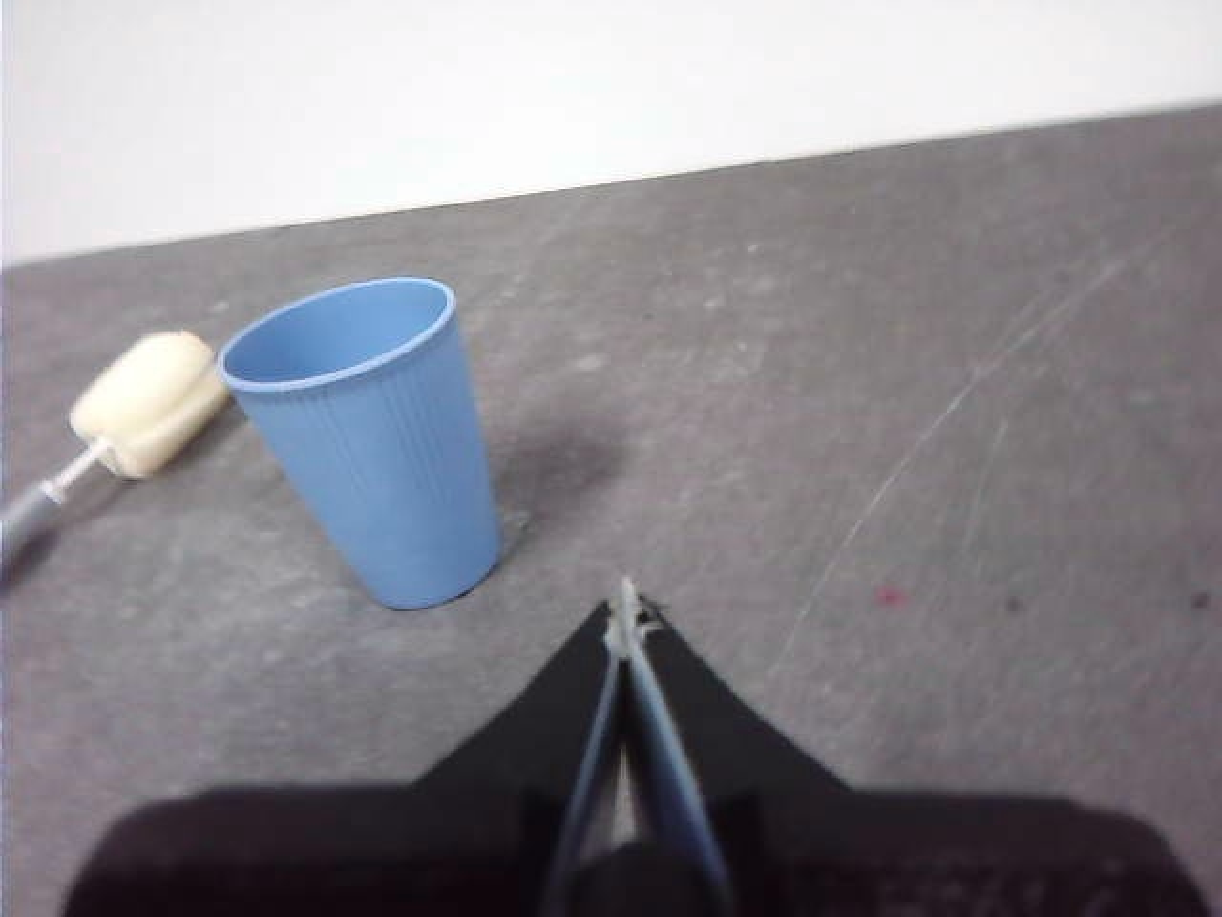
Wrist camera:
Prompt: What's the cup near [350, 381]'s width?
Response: 6.6 cm

